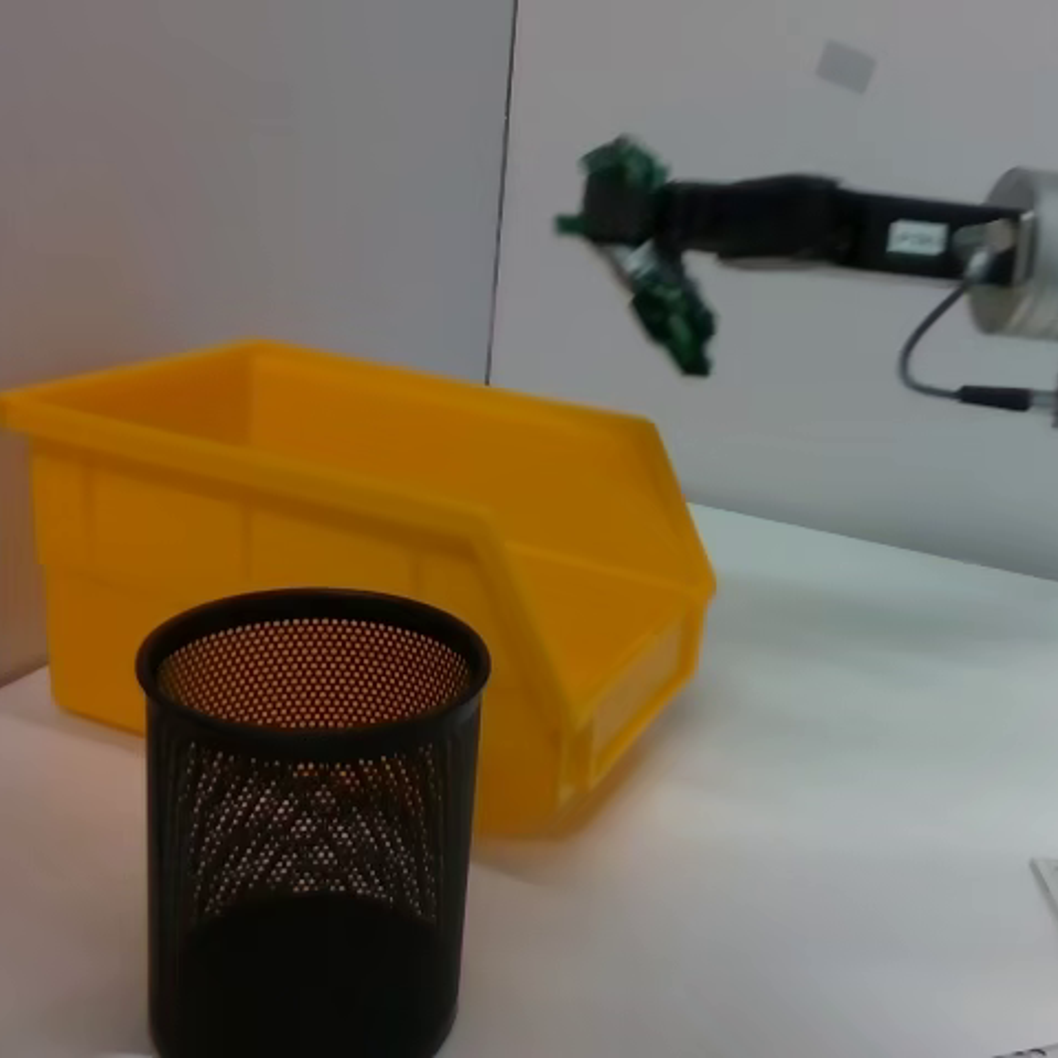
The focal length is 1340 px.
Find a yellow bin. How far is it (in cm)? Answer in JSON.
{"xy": [375, 554], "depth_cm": 41.4}
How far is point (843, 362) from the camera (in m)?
0.790
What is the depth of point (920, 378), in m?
0.781
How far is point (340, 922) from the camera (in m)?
0.314
